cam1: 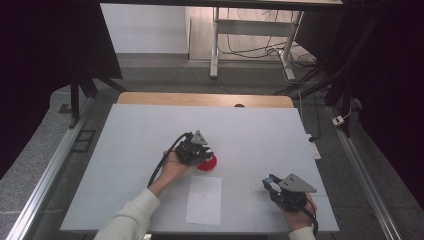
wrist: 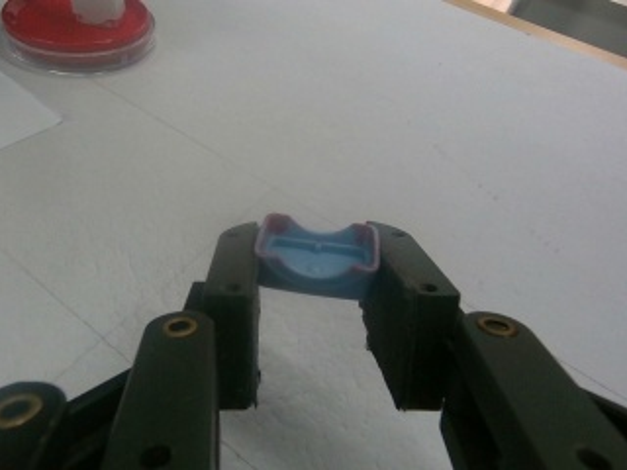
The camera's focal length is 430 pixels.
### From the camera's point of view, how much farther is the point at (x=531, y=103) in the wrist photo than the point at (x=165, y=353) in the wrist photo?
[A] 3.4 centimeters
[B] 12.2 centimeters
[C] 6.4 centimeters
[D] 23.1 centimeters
D

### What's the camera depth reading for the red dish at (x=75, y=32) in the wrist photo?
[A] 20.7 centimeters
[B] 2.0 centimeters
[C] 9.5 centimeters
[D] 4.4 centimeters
A

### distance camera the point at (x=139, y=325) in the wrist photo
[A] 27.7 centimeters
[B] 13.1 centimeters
B

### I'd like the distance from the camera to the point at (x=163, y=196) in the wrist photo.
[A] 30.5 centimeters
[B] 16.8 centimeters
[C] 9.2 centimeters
B

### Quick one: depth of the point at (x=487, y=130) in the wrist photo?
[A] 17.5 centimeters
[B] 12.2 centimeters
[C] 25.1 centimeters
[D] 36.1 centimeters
C

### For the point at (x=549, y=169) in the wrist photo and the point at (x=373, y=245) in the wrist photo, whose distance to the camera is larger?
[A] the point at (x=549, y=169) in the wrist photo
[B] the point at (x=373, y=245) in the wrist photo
A

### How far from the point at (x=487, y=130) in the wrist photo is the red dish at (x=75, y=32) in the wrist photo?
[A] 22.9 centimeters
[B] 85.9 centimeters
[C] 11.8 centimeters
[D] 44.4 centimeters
A

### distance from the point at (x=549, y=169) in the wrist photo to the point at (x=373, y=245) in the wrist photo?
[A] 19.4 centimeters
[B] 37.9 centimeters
A

